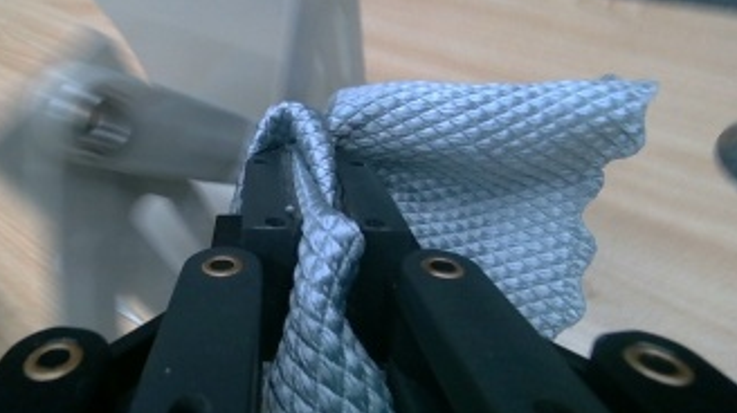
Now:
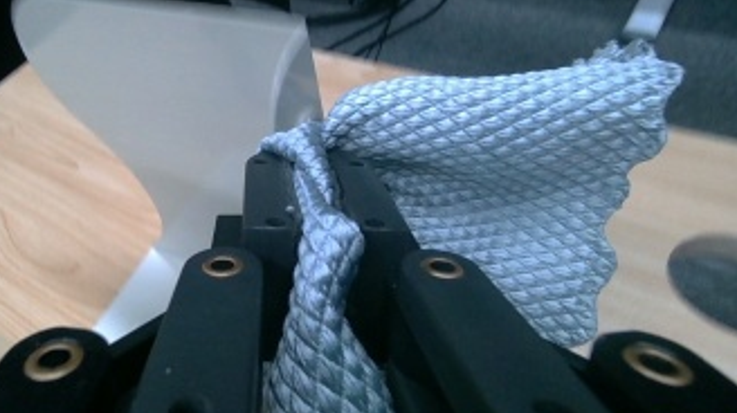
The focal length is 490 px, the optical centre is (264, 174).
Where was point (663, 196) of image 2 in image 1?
[711, 81]
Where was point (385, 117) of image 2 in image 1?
moved
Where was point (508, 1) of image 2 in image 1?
out of view
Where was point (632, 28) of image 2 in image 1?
out of view
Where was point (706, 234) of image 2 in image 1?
out of view
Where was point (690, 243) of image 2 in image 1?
out of view
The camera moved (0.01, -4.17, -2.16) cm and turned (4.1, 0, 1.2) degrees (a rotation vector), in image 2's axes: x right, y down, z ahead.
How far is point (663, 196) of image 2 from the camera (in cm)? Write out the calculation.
Same point in image 1: (711, 81)
Lens distortion: small
Without the rotation = (711, 81) rotated by (-4.1, 0, -1.2) degrees = (704, 108)
Shift in y = 108 - 196 = -88 px
Pixels from centre = 108 - 174 = -66 px
Depth = (focal length · move down - pixels from centre · move ahead) / shift = (490 · (-4.17) - (-66) · (-2.16)) / (-88) = (-2043.3 - 142.56) / (-88) = -2185.86 / (-88) = 24.8 cm
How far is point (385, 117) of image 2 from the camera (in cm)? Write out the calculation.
Same point in image 1: it moved, so can't triangulate
Depth by eye ≈ 10.7 cm
